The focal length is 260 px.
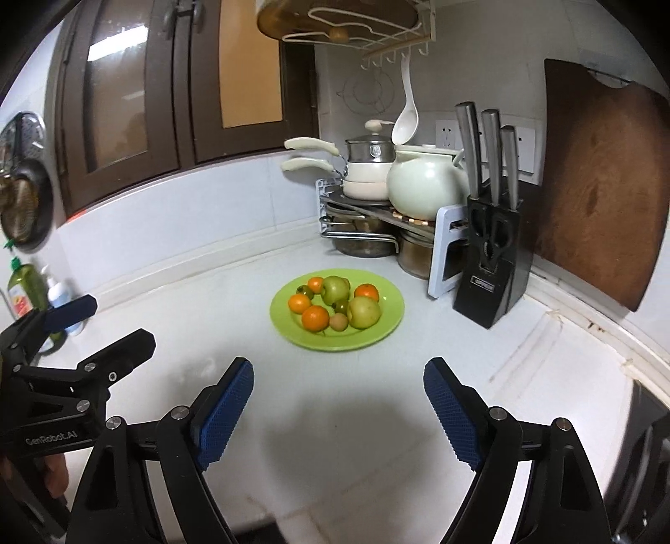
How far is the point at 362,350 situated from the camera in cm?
35.8

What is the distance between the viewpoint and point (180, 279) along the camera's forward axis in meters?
0.564

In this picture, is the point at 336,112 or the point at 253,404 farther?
the point at 336,112

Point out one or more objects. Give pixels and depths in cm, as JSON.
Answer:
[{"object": "white desk", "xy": [335, 440], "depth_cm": 24.4}, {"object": "black knife block", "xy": [490, 272], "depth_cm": 34.7}]

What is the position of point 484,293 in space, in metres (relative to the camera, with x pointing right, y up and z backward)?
(0.230, -0.010, -0.363)

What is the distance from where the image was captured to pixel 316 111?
24.56 inches

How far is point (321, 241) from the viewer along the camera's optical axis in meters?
0.707

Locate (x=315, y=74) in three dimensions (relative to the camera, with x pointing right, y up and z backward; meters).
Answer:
(-0.068, 0.618, -0.556)

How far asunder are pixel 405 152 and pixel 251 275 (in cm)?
41.0

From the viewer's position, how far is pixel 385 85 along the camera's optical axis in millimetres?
486

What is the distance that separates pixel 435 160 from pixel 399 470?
1.408 feet

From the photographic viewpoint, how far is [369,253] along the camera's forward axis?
1.968ft

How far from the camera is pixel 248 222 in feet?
2.037

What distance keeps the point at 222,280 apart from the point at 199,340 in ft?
0.644

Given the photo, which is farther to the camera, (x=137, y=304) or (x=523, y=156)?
(x=137, y=304)

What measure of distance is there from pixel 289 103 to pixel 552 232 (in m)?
0.713

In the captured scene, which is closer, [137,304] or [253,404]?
[253,404]

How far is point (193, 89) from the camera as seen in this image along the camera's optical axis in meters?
0.425
